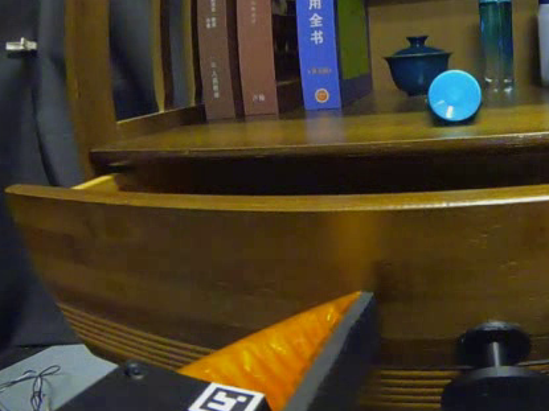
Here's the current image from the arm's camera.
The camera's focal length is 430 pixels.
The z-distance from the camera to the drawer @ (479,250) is 0.13m.
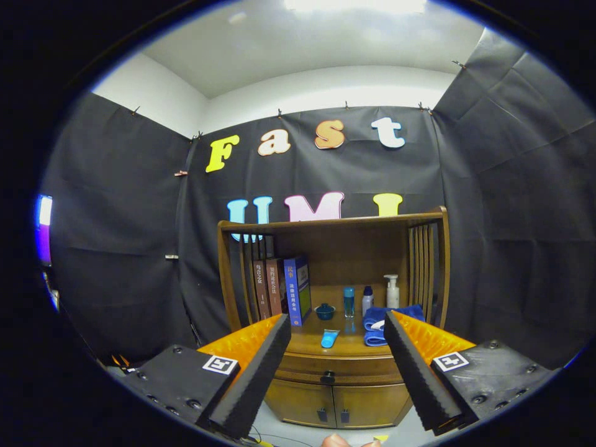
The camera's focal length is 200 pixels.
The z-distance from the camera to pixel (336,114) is 1.25m.
